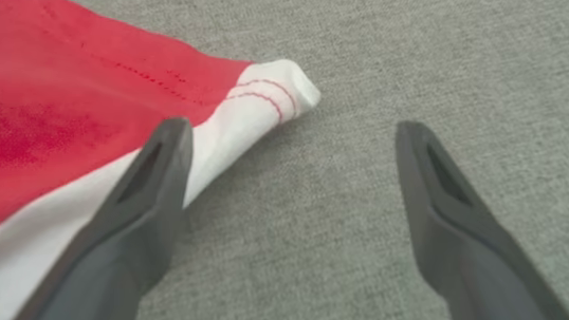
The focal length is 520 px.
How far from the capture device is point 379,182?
0.13m

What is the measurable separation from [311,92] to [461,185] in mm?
57

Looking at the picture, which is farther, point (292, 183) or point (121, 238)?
point (292, 183)

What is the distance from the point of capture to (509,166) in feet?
0.42

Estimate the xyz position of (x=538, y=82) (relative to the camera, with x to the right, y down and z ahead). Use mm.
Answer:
(68, -21, 139)

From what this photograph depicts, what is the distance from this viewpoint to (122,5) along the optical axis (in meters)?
0.17

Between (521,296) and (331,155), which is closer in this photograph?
(521,296)

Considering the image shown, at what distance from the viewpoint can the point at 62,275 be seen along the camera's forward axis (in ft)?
0.24

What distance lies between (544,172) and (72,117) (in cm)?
11.6

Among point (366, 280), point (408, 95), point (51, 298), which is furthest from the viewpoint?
point (408, 95)

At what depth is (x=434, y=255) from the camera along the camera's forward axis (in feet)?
0.28

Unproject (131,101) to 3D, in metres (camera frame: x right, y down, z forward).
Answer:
(-0.041, -0.016, 0.138)

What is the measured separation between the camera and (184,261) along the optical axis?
0.12 metres

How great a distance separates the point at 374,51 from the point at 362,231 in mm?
55

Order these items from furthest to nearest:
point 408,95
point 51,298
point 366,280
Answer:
point 408,95, point 366,280, point 51,298

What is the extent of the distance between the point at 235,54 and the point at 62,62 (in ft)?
0.16

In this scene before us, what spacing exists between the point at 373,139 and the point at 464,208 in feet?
0.17

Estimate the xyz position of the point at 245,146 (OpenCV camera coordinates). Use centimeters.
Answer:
(-0.9, -0.3, 12.6)

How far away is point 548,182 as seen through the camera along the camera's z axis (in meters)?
0.12

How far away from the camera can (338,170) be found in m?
0.13

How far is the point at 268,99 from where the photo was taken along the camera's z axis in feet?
0.42

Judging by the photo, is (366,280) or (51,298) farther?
(366,280)

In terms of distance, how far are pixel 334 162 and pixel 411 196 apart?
0.04 m
